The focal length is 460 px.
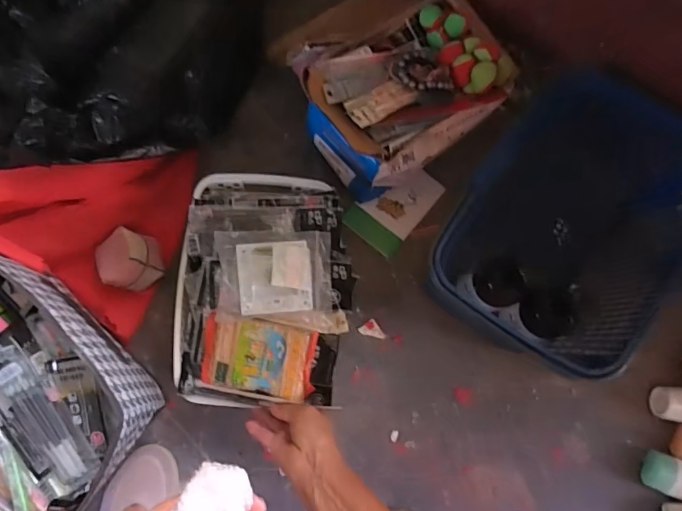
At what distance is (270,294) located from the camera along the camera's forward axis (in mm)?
541

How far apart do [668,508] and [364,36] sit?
73.9 centimetres

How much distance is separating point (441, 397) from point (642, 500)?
0.309 m

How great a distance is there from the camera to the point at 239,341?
530mm

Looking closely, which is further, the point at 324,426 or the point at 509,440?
the point at 509,440

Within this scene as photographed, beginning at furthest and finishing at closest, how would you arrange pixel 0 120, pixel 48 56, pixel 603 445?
pixel 603 445 > pixel 0 120 > pixel 48 56

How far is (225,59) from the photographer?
0.609 metres

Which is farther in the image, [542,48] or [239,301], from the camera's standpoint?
[542,48]

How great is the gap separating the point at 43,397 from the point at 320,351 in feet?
1.113

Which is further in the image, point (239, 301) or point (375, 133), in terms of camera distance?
point (375, 133)

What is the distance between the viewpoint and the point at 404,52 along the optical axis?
638 millimetres

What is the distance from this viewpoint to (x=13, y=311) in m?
0.531

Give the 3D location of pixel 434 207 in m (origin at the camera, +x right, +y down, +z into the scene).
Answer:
(0.137, -0.070, 0.735)

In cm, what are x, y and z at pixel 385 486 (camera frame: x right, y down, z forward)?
(6.0, 32.4, 63.8)

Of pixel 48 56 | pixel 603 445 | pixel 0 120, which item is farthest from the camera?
pixel 603 445

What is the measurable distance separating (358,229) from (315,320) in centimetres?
21.5

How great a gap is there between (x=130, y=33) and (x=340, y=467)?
1.666 feet

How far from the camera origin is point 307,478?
0.437m

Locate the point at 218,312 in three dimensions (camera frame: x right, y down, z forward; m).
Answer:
(-0.146, 0.068, 0.530)

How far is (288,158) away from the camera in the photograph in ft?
2.390

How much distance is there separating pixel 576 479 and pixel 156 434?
59.7 cm

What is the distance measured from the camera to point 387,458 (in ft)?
2.113

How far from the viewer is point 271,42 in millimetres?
725
